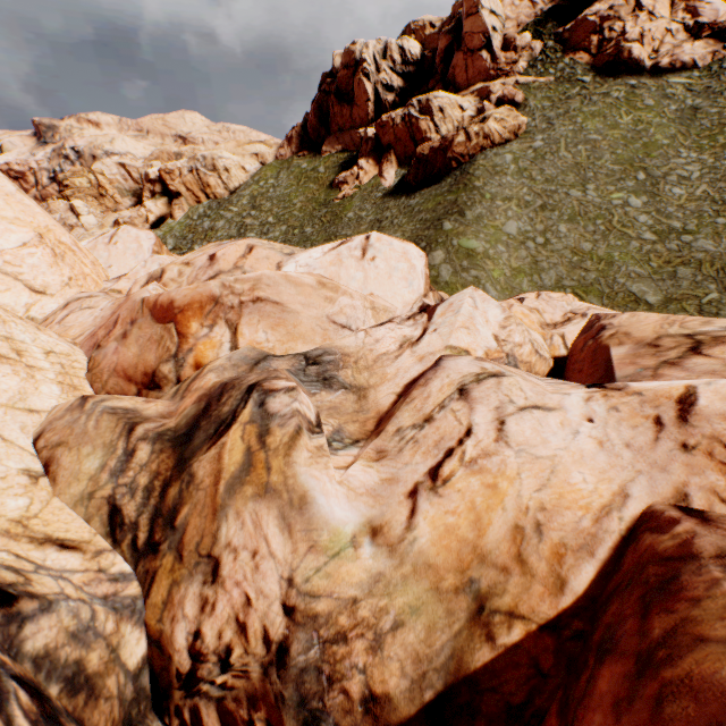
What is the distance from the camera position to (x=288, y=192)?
47.2m

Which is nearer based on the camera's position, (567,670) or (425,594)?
(567,670)

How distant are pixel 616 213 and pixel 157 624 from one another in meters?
33.4

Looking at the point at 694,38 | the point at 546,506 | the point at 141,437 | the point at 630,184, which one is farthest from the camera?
the point at 694,38

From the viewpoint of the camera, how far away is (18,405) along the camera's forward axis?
8.09 metres

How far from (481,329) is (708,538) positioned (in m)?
6.47

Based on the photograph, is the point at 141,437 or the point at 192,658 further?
the point at 141,437

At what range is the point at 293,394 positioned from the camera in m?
6.47

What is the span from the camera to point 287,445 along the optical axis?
605 centimetres

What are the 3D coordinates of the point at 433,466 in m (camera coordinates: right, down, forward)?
(1.22, 1.79, 6.27)

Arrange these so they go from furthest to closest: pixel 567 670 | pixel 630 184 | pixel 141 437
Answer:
pixel 630 184 > pixel 141 437 > pixel 567 670

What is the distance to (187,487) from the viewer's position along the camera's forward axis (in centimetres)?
629

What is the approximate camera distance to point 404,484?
6.22m

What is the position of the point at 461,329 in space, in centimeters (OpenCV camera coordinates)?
(264, -90, 975)

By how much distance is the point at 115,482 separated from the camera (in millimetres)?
6871

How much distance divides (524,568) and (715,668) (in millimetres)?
2096

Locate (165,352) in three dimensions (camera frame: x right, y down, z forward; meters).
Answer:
(-4.94, -0.27, 9.05)

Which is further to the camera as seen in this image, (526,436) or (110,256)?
(110,256)

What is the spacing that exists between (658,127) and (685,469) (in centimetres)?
3860

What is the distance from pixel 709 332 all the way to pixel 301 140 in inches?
2230

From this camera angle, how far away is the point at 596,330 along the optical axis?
452 inches

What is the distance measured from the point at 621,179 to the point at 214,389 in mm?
34235

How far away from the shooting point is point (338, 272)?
12773 mm
